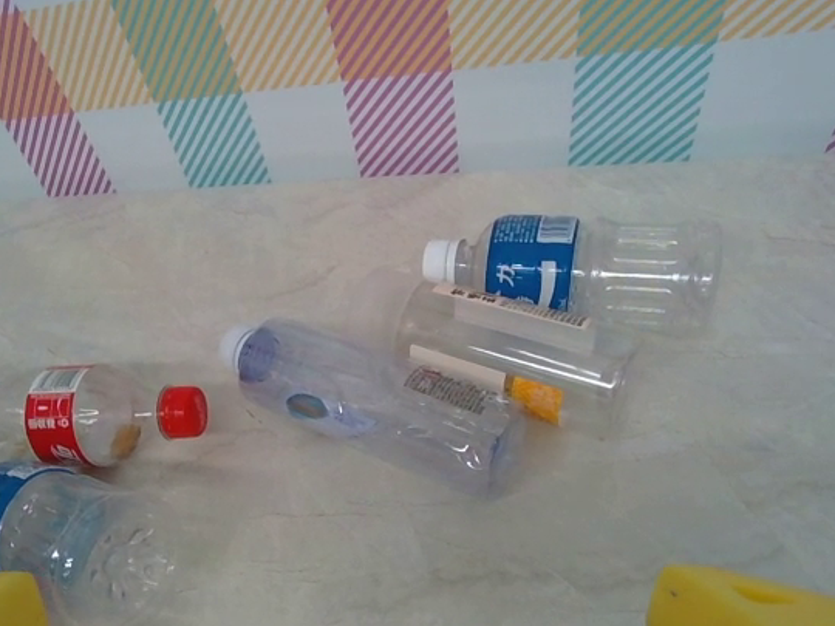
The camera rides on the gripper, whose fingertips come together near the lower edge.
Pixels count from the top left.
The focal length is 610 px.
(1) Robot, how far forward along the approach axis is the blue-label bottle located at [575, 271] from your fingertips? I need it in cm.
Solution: 25 cm
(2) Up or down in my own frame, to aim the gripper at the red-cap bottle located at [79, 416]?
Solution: down
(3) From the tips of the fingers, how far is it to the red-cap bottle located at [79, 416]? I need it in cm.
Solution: 28 cm
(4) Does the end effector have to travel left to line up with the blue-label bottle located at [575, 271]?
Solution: no
